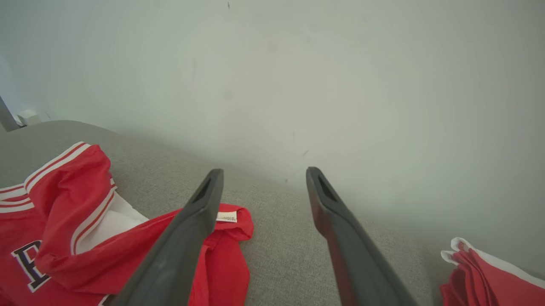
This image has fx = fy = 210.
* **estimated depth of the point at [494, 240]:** 38.3 centimeters.
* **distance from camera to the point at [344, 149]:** 37.7 centimeters.
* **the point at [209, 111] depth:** 41.3 centimeters.
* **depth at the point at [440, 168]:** 34.4 centimeters.
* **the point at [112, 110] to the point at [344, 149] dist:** 52.9 centimeters.
